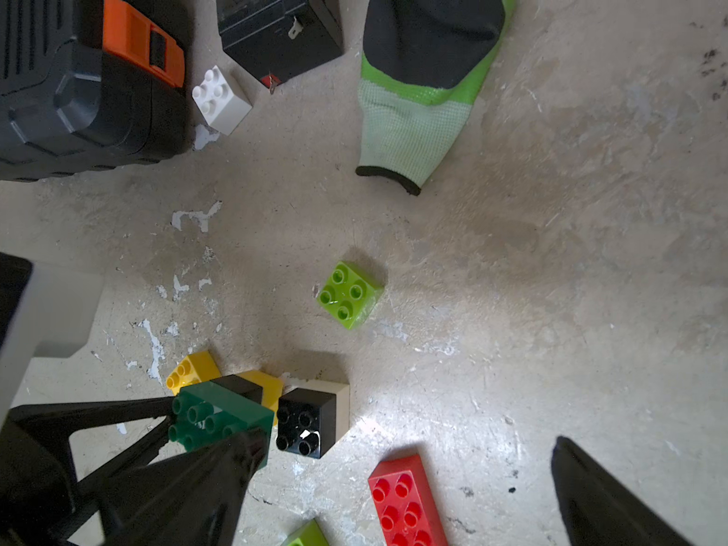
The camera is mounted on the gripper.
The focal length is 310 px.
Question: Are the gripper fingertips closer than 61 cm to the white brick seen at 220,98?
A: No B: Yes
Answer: B

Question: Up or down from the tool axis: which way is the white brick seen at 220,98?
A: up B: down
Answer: A

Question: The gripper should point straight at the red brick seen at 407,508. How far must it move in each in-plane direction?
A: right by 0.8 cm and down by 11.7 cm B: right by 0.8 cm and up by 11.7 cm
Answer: A

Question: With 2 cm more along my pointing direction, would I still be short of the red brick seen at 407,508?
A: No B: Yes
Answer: B

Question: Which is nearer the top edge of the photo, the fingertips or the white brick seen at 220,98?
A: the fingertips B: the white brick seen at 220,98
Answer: B

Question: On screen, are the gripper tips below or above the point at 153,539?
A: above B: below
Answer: A

